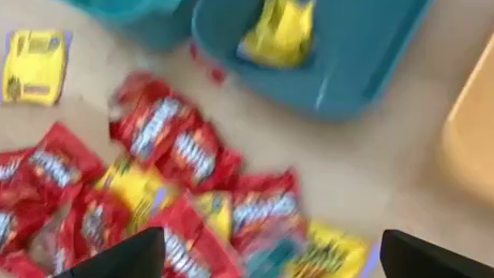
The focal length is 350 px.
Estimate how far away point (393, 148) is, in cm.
28.1
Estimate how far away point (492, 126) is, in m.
0.27
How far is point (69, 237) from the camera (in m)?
0.30
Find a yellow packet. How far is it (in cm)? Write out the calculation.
Position in the image: (38, 47)
Opposite edges: (29, 102), (41, 30)
Span in pixels = √((41 − 29)² + (102 − 30)²) = 73 px
Actual span ≈ 7.9 cm
Distance from the camera = focal length × actual span ÷ span in pixels = 350 × 7.9 ÷ 73 = 37.9 cm
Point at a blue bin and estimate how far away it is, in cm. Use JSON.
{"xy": [145, 10], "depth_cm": 25.8}
